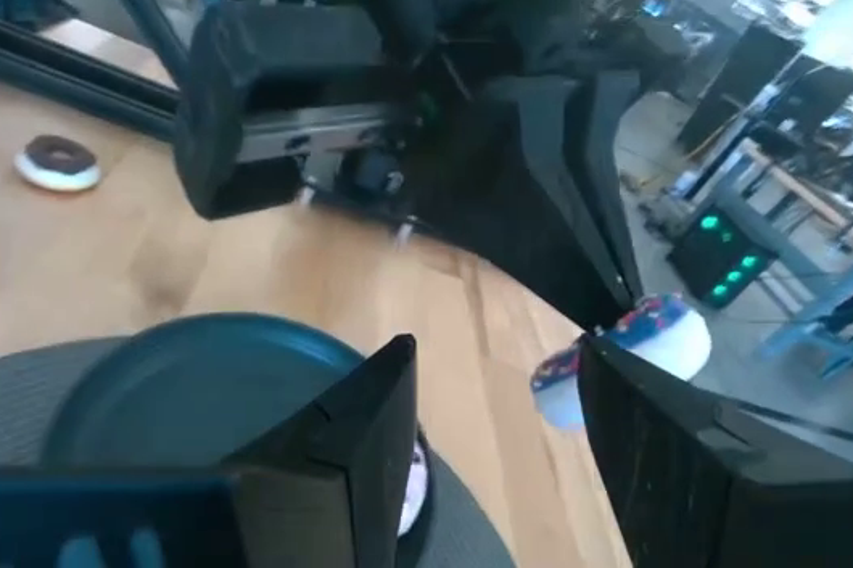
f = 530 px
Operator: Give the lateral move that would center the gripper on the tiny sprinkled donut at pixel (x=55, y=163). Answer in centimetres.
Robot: left by 29.3 cm
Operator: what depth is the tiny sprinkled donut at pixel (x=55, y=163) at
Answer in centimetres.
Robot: about 38.2 cm
